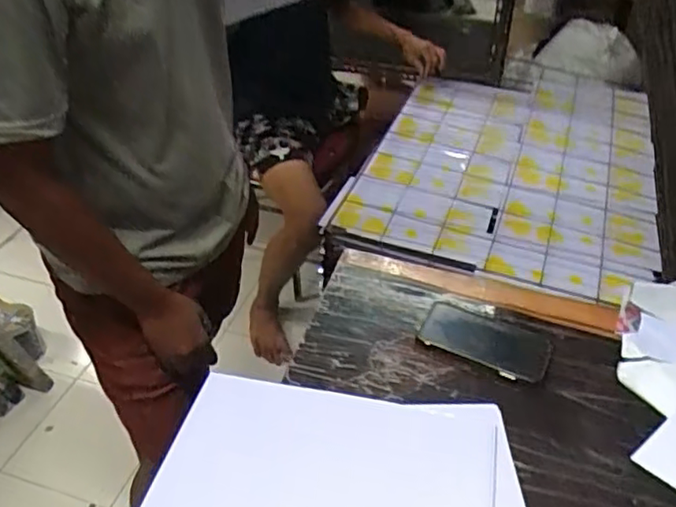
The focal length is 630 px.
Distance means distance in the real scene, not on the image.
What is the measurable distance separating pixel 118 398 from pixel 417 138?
102.3 centimetres

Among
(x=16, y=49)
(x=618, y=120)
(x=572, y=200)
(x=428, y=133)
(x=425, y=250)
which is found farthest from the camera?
(x=618, y=120)

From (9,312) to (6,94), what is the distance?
1248mm

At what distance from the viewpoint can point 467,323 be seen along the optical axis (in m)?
0.850

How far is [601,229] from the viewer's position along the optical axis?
53.36 inches

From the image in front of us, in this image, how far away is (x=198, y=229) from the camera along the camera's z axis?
2.959ft

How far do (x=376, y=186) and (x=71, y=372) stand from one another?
3.248ft

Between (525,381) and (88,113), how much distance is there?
0.608 metres

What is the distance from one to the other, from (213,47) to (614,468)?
28.78 inches

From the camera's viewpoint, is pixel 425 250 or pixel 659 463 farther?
pixel 425 250

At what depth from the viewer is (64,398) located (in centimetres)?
167.5

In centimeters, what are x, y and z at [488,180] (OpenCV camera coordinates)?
(35.5, -17.2, 149.2)

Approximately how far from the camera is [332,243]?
4.050ft

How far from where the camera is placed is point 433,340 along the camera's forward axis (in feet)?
2.656

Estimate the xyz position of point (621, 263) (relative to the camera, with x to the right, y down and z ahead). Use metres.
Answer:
(0.584, 0.020, 1.302)

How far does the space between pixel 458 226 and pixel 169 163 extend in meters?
0.712

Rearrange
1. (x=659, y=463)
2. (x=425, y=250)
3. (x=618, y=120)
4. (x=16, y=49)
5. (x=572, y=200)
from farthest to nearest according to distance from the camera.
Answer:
(x=618, y=120)
(x=572, y=200)
(x=425, y=250)
(x=16, y=49)
(x=659, y=463)

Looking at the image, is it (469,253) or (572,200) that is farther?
(572,200)

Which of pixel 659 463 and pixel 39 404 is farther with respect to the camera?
pixel 39 404

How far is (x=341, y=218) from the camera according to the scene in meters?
1.379

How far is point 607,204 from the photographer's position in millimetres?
1391

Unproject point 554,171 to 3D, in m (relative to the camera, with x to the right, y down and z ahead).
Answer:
(0.523, -0.199, 1.527)

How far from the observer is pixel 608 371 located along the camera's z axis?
0.760 meters
